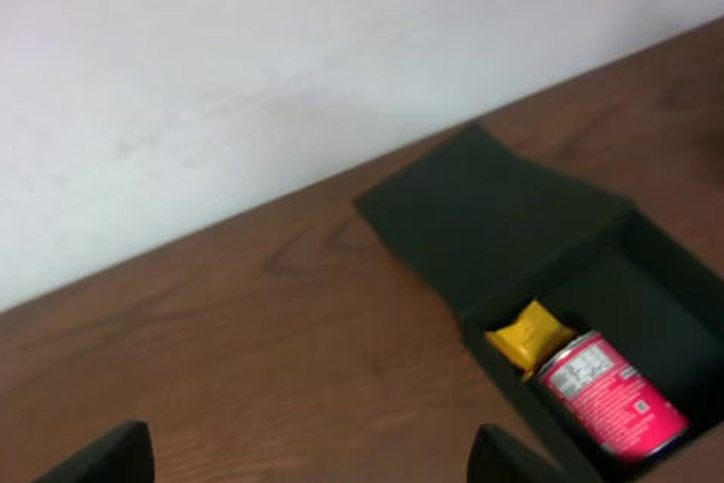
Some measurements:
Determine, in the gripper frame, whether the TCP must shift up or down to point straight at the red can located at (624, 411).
down
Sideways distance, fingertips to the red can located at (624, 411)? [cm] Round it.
26 cm to the right
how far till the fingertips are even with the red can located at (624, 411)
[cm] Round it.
24 cm
